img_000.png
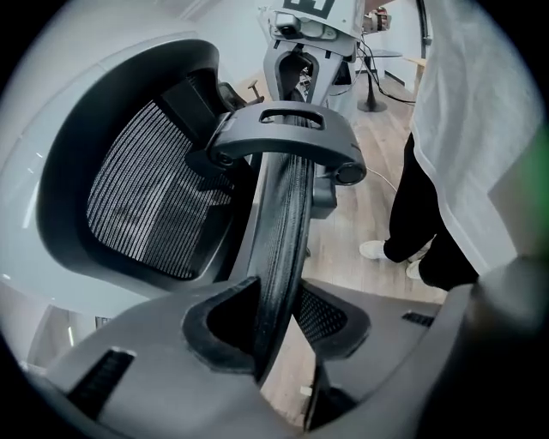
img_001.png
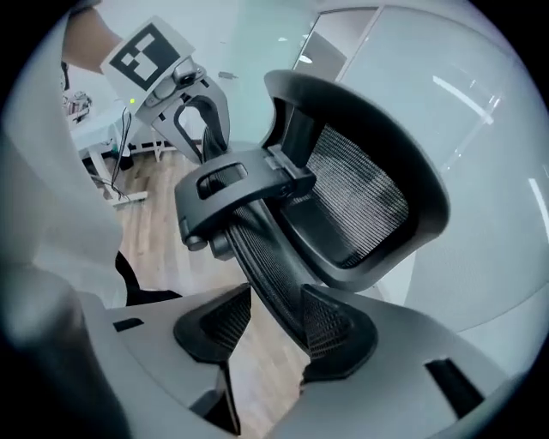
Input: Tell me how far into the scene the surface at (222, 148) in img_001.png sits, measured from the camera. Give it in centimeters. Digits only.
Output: 18.8
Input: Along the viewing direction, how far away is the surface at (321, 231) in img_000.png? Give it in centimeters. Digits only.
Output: 85.7
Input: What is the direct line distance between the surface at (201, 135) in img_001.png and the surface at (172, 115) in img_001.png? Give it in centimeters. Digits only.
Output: 166.3
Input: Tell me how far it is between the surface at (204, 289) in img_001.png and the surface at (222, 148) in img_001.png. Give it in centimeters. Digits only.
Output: 81.0
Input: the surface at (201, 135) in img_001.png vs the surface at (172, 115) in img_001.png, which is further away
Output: surface at (201, 135) in img_001.png
